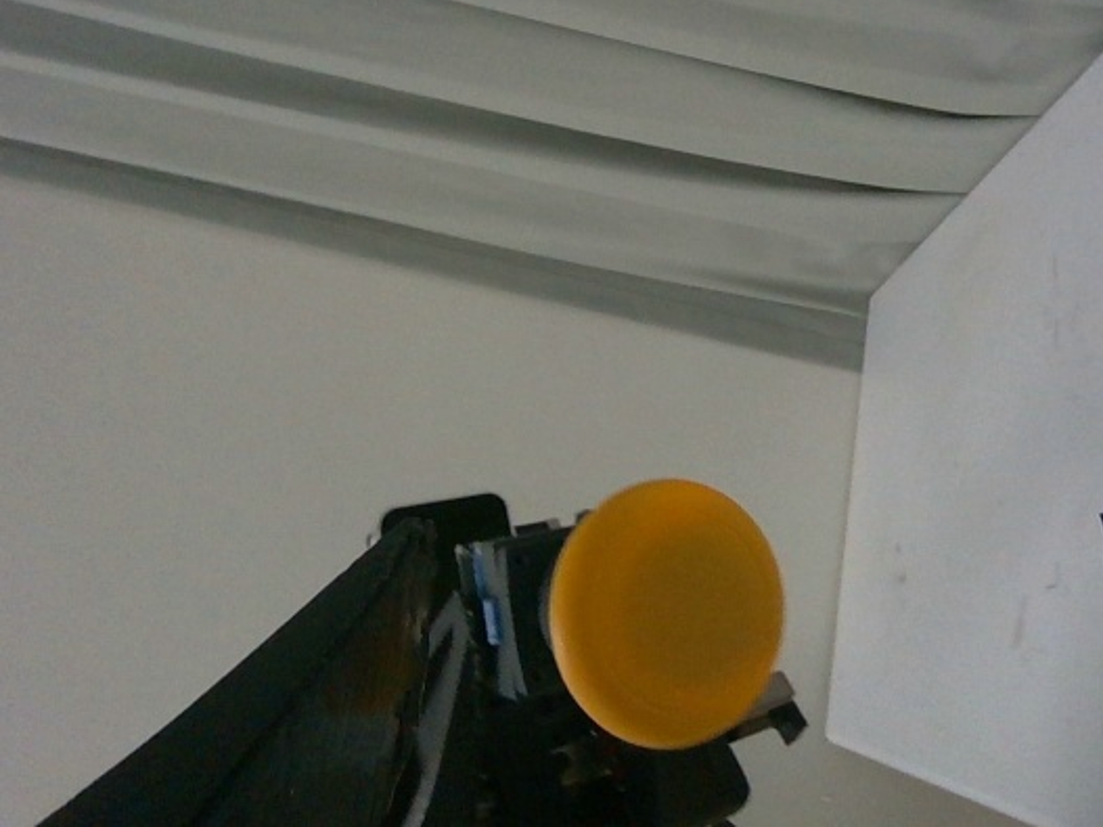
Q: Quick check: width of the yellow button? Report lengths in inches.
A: Approximately 1.4 inches
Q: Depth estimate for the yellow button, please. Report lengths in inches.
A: Approximately 4.7 inches
